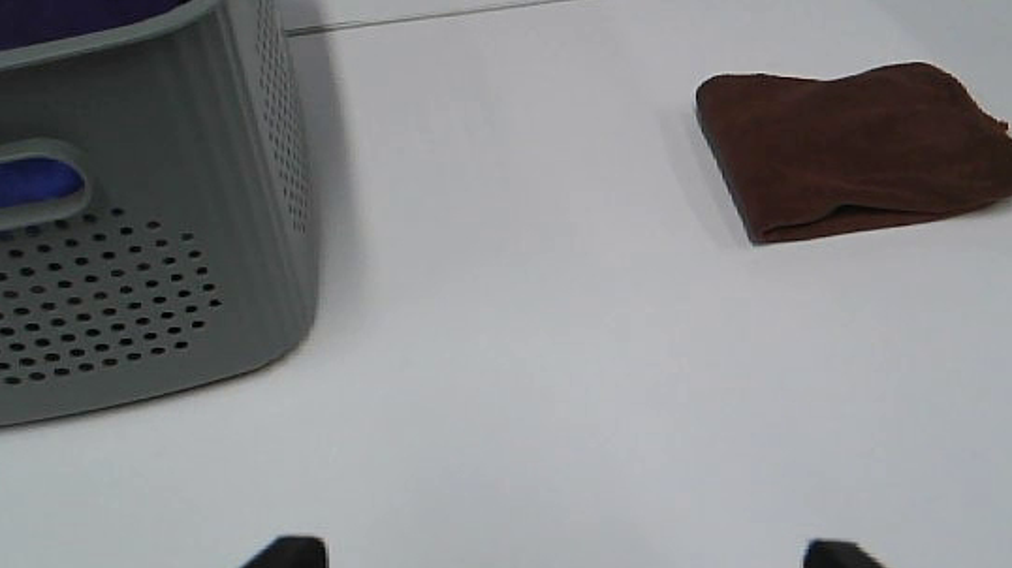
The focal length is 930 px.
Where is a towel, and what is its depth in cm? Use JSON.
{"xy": [862, 145], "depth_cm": 58.7}
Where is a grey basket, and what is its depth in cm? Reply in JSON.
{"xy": [158, 234], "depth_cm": 37.9}
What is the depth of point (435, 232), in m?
0.538
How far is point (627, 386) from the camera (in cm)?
46.4
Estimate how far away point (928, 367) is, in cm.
47.2
